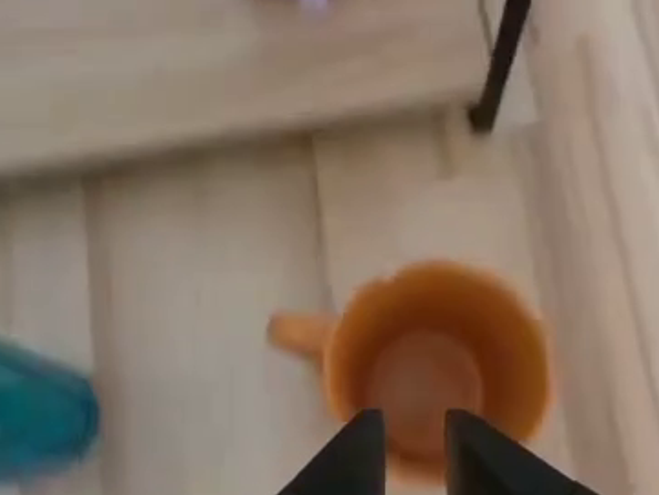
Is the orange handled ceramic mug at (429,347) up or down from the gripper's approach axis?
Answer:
down
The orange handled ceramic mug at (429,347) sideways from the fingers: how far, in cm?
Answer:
right by 2.3 centimetres
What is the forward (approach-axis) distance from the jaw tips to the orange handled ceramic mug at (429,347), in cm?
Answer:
19.5 centimetres
